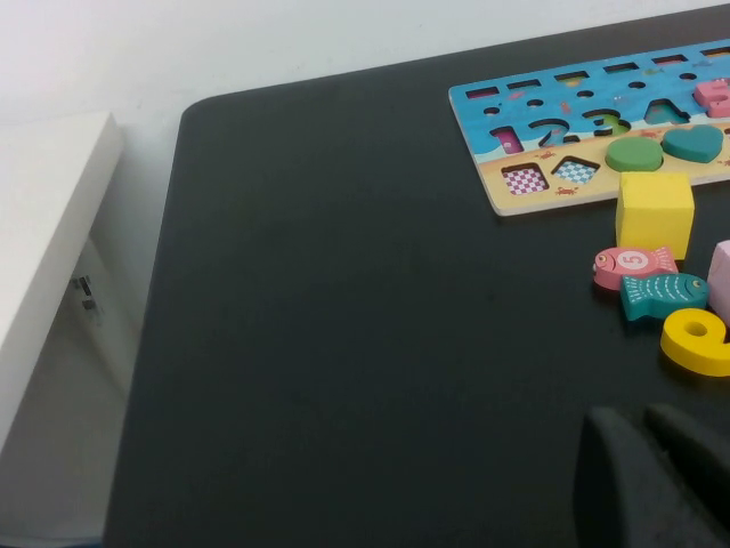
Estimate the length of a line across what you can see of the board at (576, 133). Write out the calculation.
Real size ~ 16.4 cm
Edge pixels: (470, 151), (707, 112)
Apparent size = sqrt((707 - 470)**2 + (151 - 112)**2) = 240 px
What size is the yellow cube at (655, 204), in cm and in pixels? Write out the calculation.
Real size ~ 4.4 cm
Edge pixels: (650, 248), (660, 173)
Apparent size = sqrt((660 - 650)**2 + (248 - 173)**2) = 76 px
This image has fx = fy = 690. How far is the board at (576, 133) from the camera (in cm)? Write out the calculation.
Depth = focal length * real size / apparent size = 690 * 16.4 / 240 = 47.1 cm
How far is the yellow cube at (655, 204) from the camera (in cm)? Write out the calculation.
Depth = focal length * real size / apparent size = 690 * 4.4 / 76 = 39.9 cm
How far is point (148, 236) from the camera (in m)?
0.722
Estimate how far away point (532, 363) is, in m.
0.336
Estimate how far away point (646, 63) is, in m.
0.560
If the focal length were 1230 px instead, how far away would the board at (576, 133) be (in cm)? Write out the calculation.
Depth = focal length * real size / apparent size = 1230 * 16.4 / 240 = 84.0 cm
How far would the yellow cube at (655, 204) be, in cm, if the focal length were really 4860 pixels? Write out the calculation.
Depth = focal length * real size / apparent size = 4860 * 4.4 / 76 = 281.4 cm
